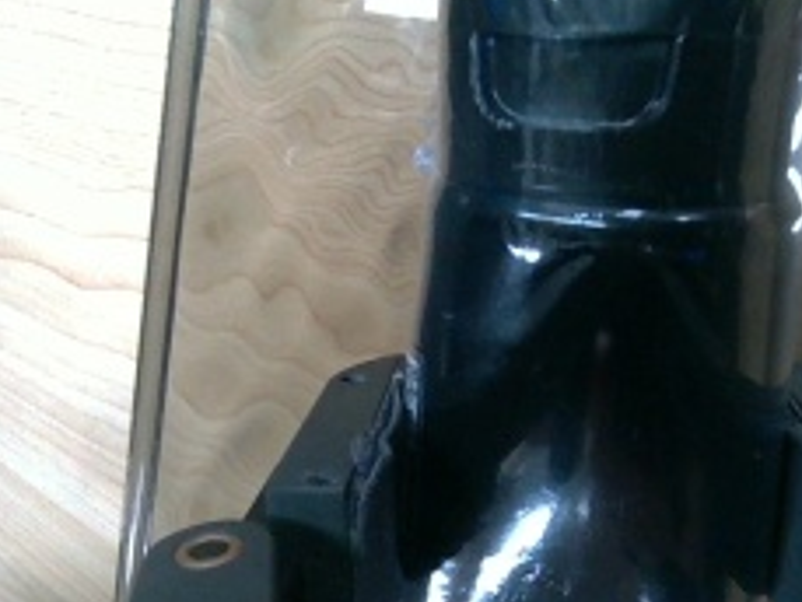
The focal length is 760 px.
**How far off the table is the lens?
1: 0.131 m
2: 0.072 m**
1

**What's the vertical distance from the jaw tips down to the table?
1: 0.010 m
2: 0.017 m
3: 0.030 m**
3

